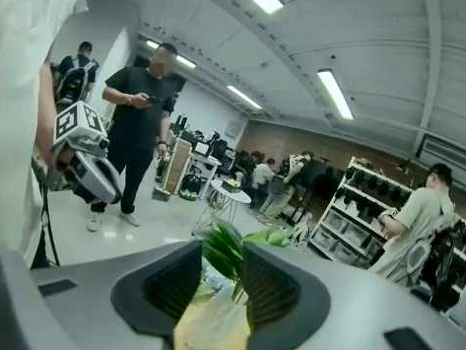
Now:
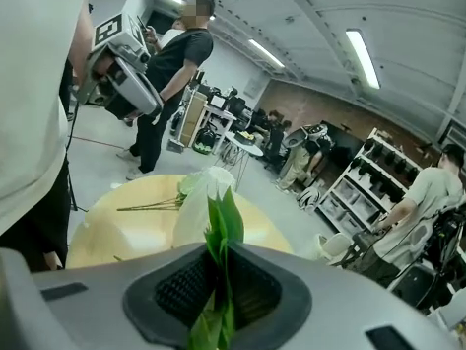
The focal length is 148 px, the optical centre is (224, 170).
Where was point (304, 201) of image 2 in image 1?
[296, 238]
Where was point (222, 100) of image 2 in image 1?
[205, 146]
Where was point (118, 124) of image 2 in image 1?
hidden
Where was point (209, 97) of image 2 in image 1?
[193, 144]
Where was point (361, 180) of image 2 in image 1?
[347, 209]
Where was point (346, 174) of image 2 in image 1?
[332, 204]
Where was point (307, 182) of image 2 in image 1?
[296, 217]
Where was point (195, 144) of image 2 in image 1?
[181, 191]
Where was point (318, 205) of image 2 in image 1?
[310, 239]
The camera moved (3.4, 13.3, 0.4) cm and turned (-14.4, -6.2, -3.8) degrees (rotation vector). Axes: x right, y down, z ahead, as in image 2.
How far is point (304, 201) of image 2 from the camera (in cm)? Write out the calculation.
Same point in image 1: (296, 238)
Lens distortion: too large to triangulate
Estimated depth ≈ 255.2 cm
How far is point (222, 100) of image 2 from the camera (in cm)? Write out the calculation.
Same point in image 1: (205, 146)
Lens distortion: small
Corrected for the turn = (205, 146) rotated by (14.4, 6.2, 3.8) degrees = (223, 105)
Parallax in y = 105 − 100 = 5 px, too small to triangulate
Estimated depth ≈ 227.6 cm
